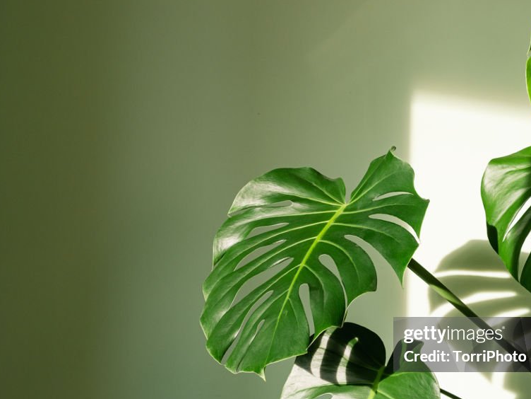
The monstera leaf at <303, 255> or the green plant stalk at <502, 343>: which one is farther away from the camera?
The green plant stalk
depth from camera for the point at <62, 213>
4.3 ft
What's the range from the camera to the point at <14, 199>?
4.3 ft
Can you estimate how far the monstera leaf at <303, 255> is from the point at <14, 199>?
1.8 ft
depth of the point at <354, 13>
4.8 ft
